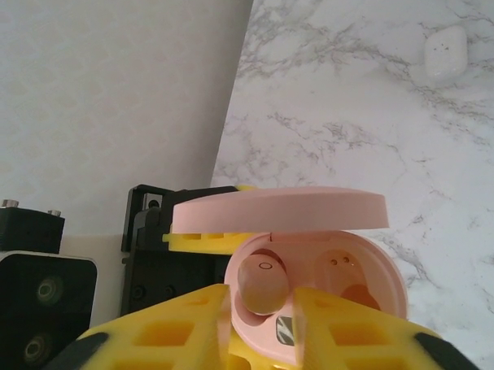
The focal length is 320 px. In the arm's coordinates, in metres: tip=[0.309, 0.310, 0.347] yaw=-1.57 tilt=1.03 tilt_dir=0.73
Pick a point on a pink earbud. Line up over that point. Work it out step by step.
Pink earbud: pixel (263, 282)
Spot straight below the gripper: (265, 295)
Gap right in the picture ≈ -0.001 m
Gap up in the picture ≈ 0.004 m
Picture right, in the arm's axes = (cos(yaw), sin(yaw)) = (cos(-1.57), sin(-1.57)) = (0.001, -1.000)
Picture up, in the arm's axes = (-sin(yaw), cos(yaw)) = (1.000, 0.001)
Move = gap right × picture right + gap up × picture up = -0.001 × (0.001, -1.000) + 0.004 × (1.000, 0.001) = (0.004, 0.001) m
Goal = tip + move = (0.309, 0.310) + (0.004, 0.001) = (0.313, 0.311) m
Distance to move = √(0.004² + 0.001²) = 0.004 m
Lined up to begin with (within 0.02 m)? 0.004 < 0.02, so yes
